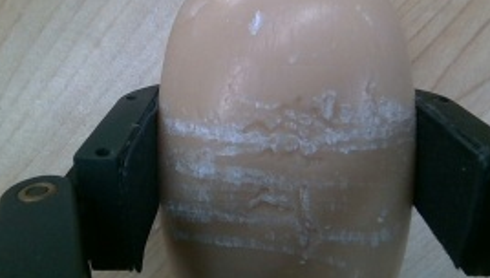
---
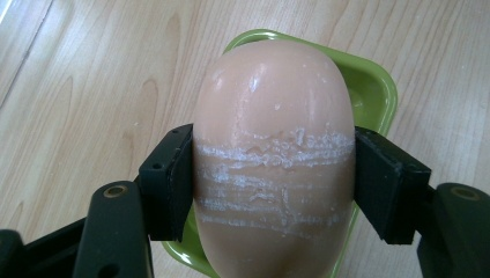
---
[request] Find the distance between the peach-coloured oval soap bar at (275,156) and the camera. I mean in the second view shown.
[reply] 7.1 cm
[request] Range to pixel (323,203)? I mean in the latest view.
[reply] 7.2 cm
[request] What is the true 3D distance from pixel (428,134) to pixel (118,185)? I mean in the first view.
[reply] 6.1 cm
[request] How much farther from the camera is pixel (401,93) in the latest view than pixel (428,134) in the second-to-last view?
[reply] 7.2 cm
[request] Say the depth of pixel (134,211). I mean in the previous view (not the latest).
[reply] 7.2 cm
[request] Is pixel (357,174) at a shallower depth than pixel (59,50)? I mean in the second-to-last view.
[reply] Yes
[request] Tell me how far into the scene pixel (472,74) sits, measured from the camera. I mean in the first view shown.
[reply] 11.3 cm
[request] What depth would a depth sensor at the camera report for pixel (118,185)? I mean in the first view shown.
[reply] 6.7 cm
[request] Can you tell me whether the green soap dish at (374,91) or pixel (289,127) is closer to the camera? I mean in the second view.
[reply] Pixel (289,127)
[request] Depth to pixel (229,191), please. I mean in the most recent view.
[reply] 7.3 cm
